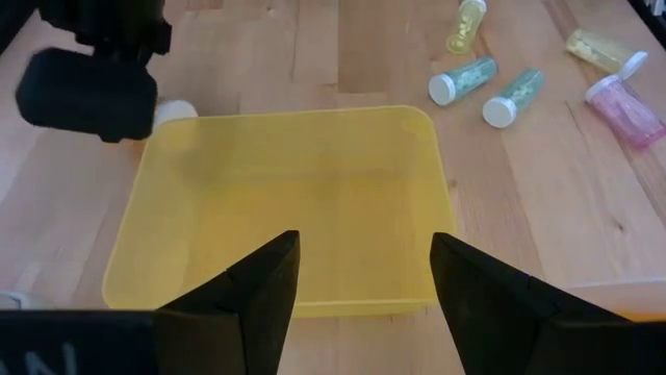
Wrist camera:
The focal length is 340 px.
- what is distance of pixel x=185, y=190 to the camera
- 10.1 inches
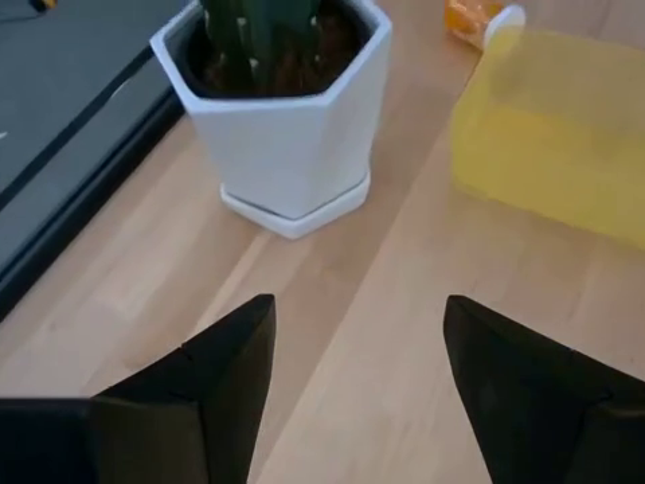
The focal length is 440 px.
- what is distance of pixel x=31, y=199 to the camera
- 62.3 inches
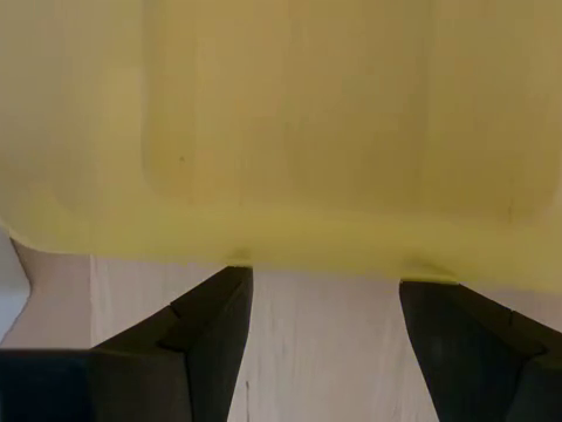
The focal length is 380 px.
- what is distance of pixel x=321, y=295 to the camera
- 6.3 inches
